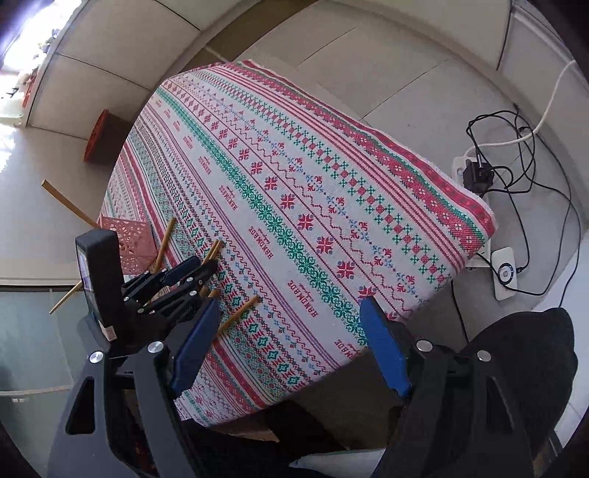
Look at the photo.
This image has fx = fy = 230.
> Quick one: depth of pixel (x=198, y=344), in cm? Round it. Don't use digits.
eight centimetres
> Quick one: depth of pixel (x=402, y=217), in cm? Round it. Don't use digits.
sixteen centimetres
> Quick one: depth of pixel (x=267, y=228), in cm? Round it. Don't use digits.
twenty-two centimetres
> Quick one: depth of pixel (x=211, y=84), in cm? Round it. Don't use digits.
twenty-eight centimetres
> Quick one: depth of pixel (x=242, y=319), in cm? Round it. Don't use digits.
twenty-three centimetres
